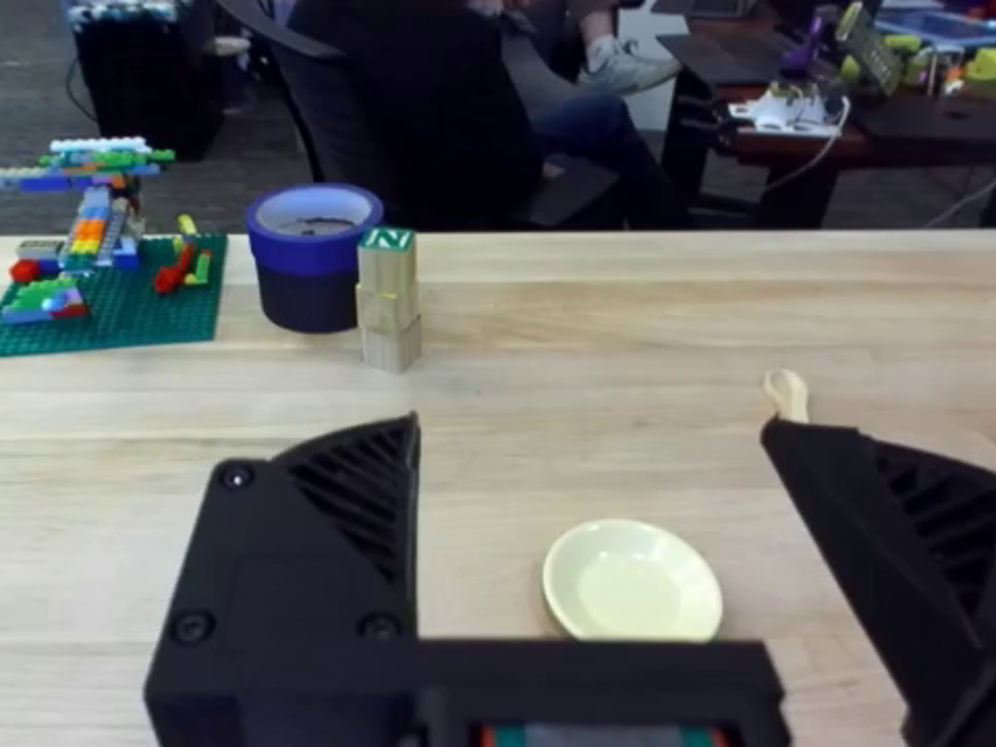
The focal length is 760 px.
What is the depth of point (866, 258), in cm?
62.3
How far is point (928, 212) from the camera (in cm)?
252.8
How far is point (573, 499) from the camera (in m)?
0.405
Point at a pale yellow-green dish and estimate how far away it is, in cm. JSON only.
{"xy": [629, 584], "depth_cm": 35.5}
